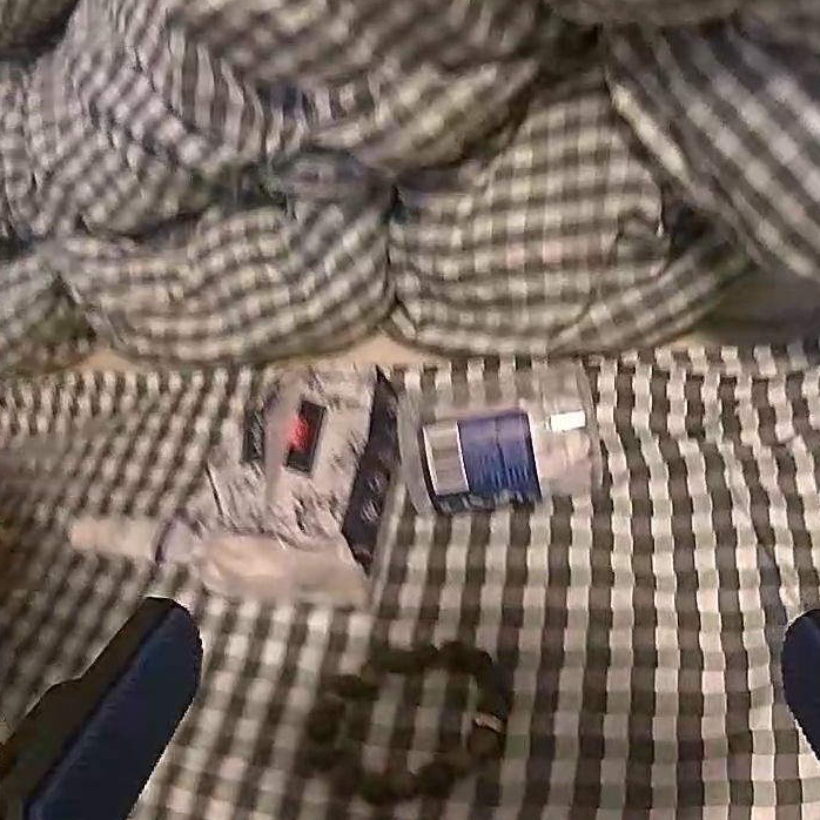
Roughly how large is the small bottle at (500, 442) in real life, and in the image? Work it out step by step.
True size ≈ 8.7 cm
Edges: (401, 459), (594, 427)
Apparent size = √((594 - 401)² + (459 - 427)²) = 196 px
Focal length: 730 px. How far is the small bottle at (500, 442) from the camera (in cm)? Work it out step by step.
Depth = focal length × true size / apparent size = 730 × 8.7 / 196 = 32.4 cm
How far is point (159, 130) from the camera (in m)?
0.38
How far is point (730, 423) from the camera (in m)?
0.36
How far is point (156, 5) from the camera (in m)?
0.33
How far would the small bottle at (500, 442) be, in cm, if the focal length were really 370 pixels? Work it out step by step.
Depth = focal length × true size / apparent size = 370 × 8.7 / 196 = 16.4 cm
